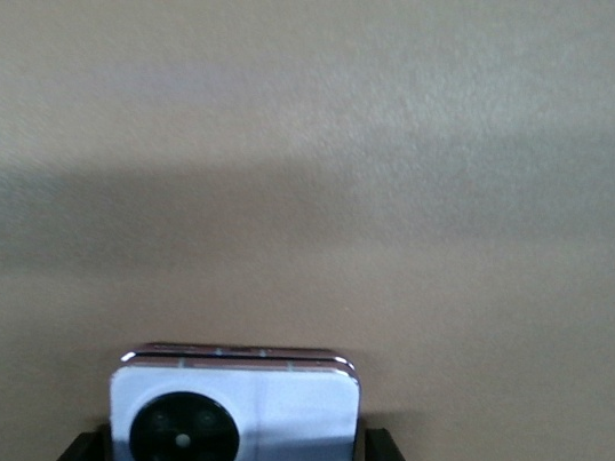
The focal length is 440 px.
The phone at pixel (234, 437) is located four centimetres from the end effector's fingertips.
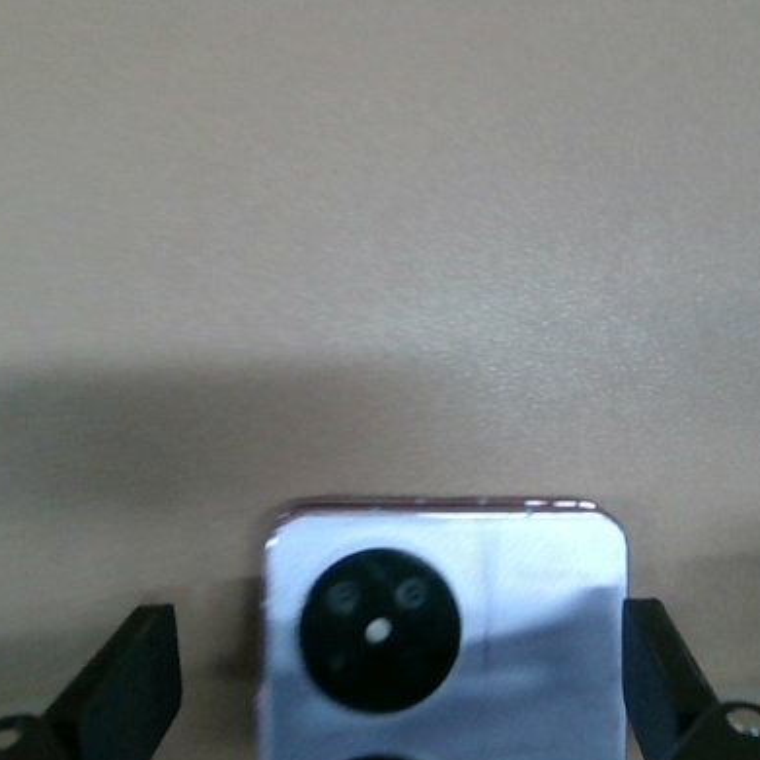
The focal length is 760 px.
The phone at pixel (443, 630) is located one centimetre from the end effector's fingertips.
